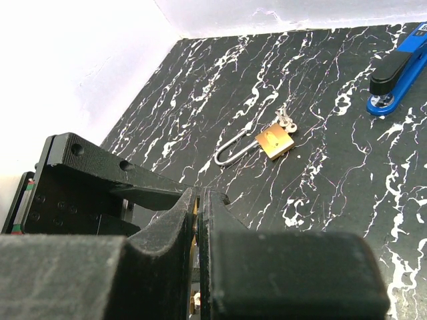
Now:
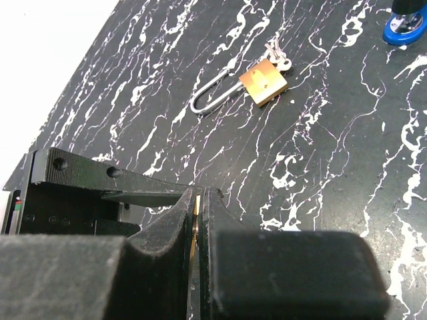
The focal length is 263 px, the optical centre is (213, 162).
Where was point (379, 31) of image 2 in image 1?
[363, 104]
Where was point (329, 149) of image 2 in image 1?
[330, 194]
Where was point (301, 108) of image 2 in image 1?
[306, 162]
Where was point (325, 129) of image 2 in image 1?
[326, 178]
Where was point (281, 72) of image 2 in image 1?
[288, 133]
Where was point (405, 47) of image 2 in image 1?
[383, 117]
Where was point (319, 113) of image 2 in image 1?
[320, 165]
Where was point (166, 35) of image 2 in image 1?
[193, 101]
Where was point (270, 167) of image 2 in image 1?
[282, 209]
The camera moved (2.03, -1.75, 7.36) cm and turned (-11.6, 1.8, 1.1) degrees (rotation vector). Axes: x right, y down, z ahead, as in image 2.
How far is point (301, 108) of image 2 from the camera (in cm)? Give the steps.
Same point in image 1: (306, 162)
Lens distortion: small
With the camera's turn undone = (306, 162) rotated by (11.6, -1.8, -1.1) degrees = (298, 107)
Parallax in x = 298 − 301 = -3 px, too small to triangulate
Estimated depth ≈ 31.2 cm
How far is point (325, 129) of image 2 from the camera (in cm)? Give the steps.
Same point in image 1: (326, 178)
Lens distortion: small
With the camera's turn undone = (326, 178) rotated by (11.6, -1.8, -1.1) degrees = (317, 123)
Parallax in x = 317 − 325 = -8 px, too small to triangulate
Estimated depth ≈ 29.0 cm
